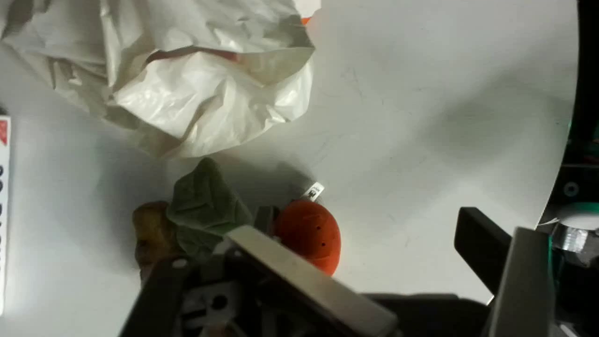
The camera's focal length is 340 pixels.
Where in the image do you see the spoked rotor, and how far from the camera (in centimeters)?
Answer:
This photo doesn't show any spoked rotor.
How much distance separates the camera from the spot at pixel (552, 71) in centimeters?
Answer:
Approximately 35.5 centimeters.
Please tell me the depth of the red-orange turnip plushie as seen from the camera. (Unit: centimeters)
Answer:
Approximately 30.3 centimeters.
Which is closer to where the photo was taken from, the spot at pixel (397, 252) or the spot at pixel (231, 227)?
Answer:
The spot at pixel (231, 227).
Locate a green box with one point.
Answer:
I can't find the green box in this picture.
